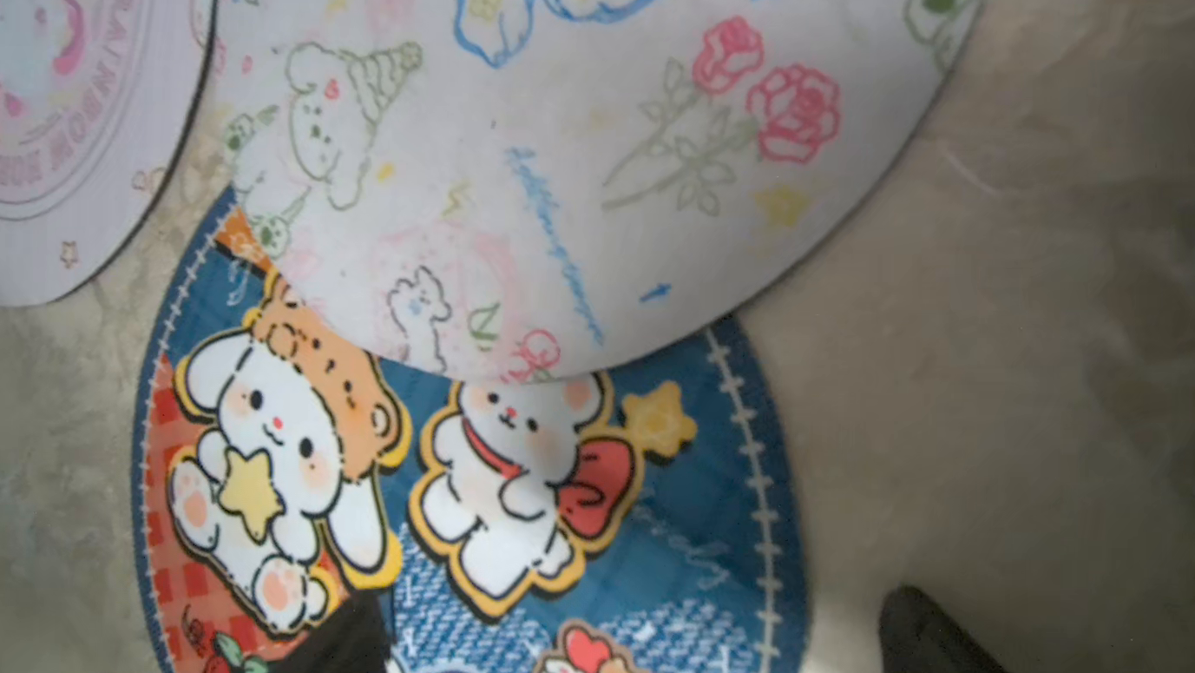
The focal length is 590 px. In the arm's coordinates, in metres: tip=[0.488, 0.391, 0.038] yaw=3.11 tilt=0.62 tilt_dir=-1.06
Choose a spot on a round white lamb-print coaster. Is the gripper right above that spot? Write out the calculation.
Round white lamb-print coaster: at (600, 18)
Going straight down, the gripper lands at: (671, 586)
Error right in the picture ≈ -0.013 m
Error up in the picture ≈ 0.105 m
Picture right, in the arm's axes = (cos(yaw), sin(yaw)) = (cos(3.11), sin(3.11)) = (-1.000, 0.032)
Picture up, in the arm's axes = (-sin(yaw), cos(yaw)) = (-0.032, -1.000)
Move = error right * picture right + error up * picture up = -0.013 * (-1.000, 0.032) + 0.105 * (-0.032, -1.000) = (0.010, -0.105) m
New position = tip + move = (0.488, 0.391) + (0.010, -0.105) = (0.498, 0.286) m
Distance to move = sqrt(0.010^2 + (-0.105)^2) = 0.105 m
Lined up (within 0.02 m)? 0.105 >= 0.02, so no
